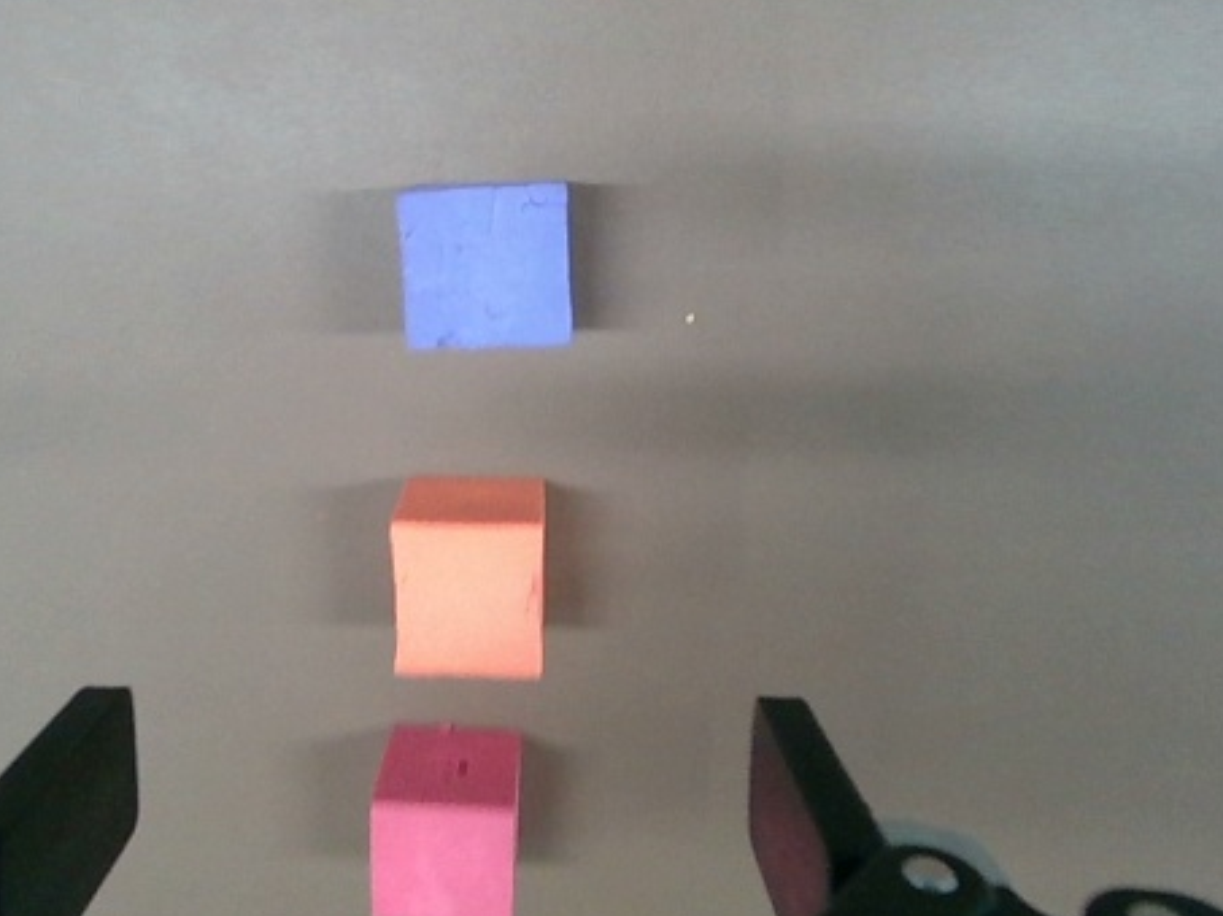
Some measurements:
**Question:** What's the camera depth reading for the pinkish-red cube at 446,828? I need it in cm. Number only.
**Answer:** 43.0

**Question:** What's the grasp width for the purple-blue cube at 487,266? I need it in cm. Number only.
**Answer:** 6.2

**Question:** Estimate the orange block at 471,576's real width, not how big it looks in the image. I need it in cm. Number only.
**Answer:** 5.9

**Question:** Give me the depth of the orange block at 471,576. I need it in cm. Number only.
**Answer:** 40.7

